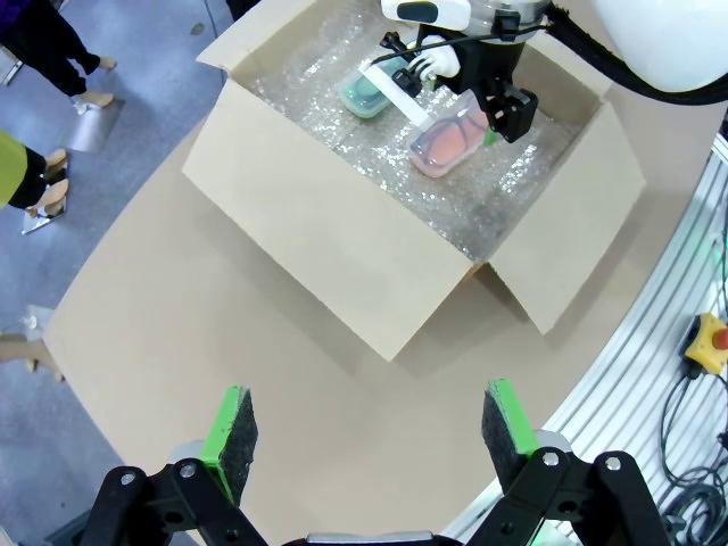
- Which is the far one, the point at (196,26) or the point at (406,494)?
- the point at (196,26)
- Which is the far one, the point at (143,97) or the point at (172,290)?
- the point at (143,97)
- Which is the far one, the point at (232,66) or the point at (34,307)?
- the point at (34,307)
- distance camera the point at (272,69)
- 0.475m
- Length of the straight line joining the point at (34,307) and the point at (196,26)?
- 1.537m
